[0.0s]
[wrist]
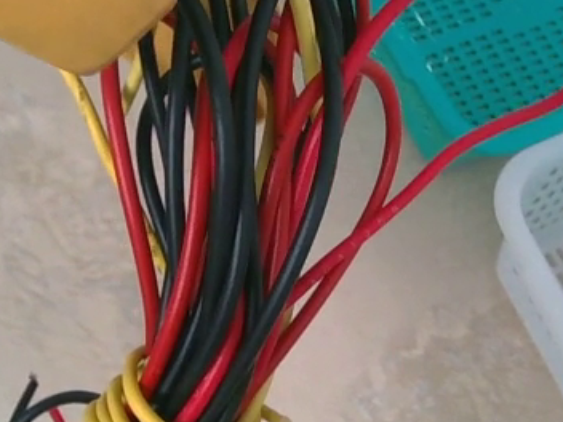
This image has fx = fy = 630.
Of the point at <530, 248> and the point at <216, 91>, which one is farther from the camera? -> The point at <530, 248>
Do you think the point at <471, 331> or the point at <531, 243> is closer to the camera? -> The point at <531, 243>
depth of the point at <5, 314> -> Around 39.7 cm
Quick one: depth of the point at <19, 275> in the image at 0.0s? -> Around 40.7 cm
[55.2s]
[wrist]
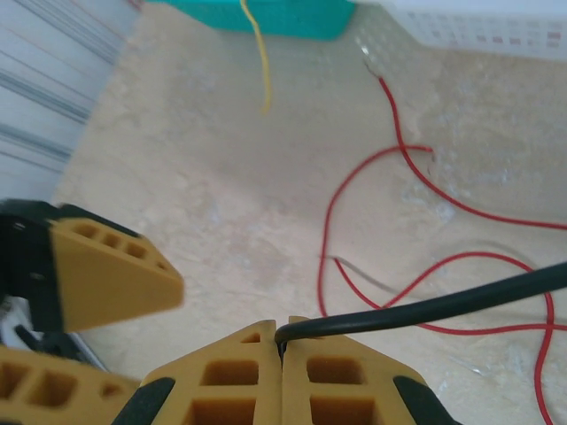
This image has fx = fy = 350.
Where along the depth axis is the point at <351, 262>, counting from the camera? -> Around 28.4 cm
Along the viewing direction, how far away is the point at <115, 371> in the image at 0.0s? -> Around 38.9 cm
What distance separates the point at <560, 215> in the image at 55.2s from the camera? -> Around 22.2 cm
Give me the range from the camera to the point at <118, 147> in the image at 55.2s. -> Around 49.0 cm
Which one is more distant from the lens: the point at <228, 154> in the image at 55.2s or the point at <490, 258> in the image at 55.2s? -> The point at <228, 154> in the image at 55.2s
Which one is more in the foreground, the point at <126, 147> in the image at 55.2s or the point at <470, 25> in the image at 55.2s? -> The point at <470, 25> in the image at 55.2s
